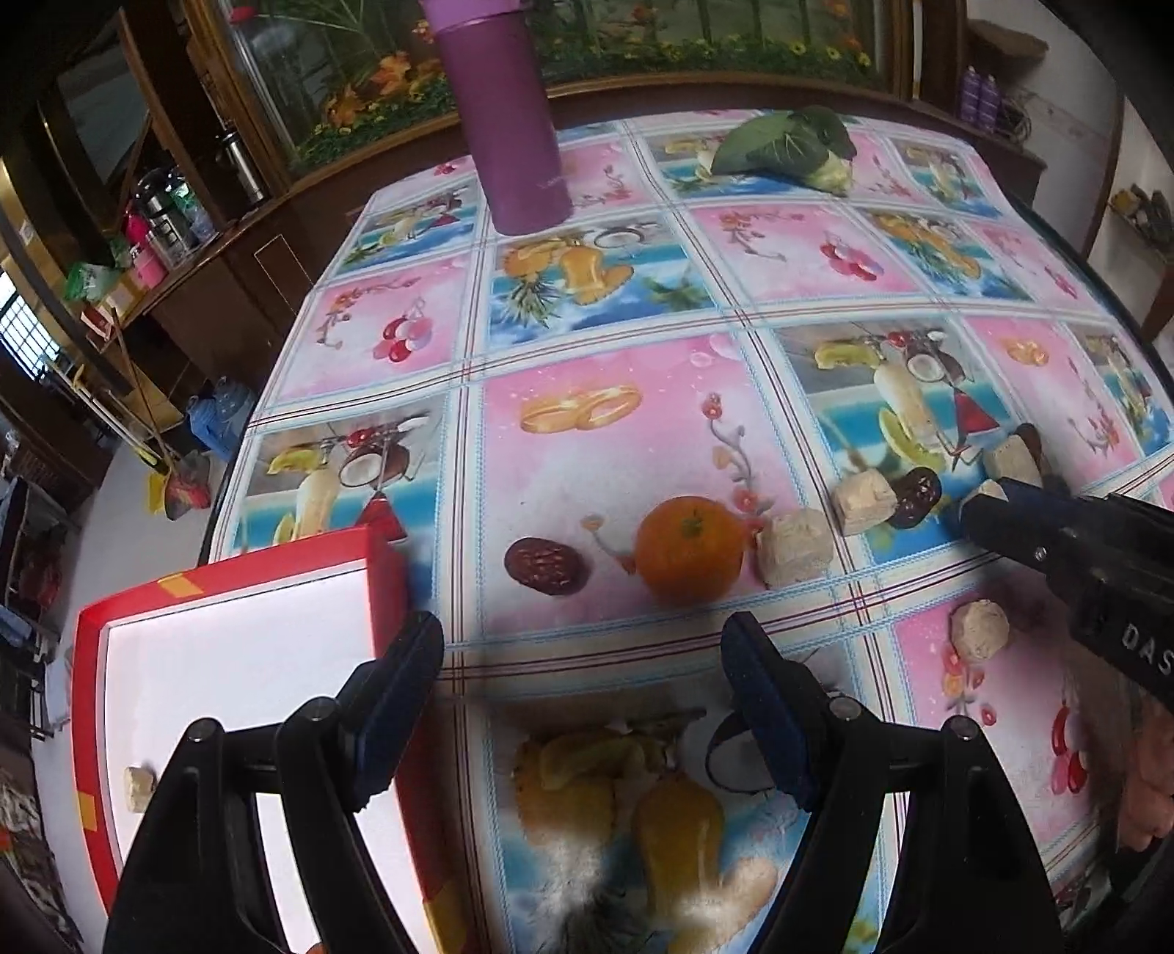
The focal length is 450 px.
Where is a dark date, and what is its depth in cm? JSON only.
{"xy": [547, 567], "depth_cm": 14.9}
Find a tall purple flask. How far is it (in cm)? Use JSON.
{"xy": [513, 124], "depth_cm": 22.3}
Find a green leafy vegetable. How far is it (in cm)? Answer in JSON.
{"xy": [785, 144], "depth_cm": 26.5}
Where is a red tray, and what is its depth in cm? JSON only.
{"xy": [243, 579], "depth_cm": 15.5}
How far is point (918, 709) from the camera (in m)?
0.112
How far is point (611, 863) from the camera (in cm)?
10.9
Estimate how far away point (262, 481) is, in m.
0.207
